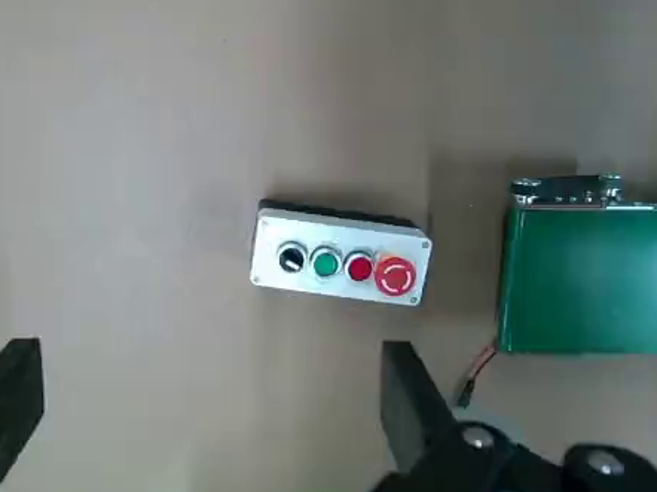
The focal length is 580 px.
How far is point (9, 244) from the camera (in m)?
0.631
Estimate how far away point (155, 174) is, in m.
0.616
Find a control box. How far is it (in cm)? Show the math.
Location: (311, 250)
Edges: (255, 242), (427, 265)
Size in pixels = √((427 − 255)² + (265 − 242)²) = 174 px
Actual size ≈ 16.9 cm
Distance = focal length × actual size / size in pixels = 580 × 16.9 / 174 = 56.3 cm
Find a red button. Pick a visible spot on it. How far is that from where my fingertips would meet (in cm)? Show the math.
Where the fingertips would meet: at (215, 350), depth ≈ 15.6 cm
Red button: at (394, 269), depth ≈ 54.7 cm
Ahead = object depth − fingertip depth = 54.7 − 15.6 = 39.1 cm
Right of the fingertips ≈ 14.9 cm
Down from the fingertips ≈ 5.1 cm
Total distance = √(ahead² + right² + down²) = √(39.1² + 14.9² + 5.1²) = 42.2 cm
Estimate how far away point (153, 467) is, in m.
0.681
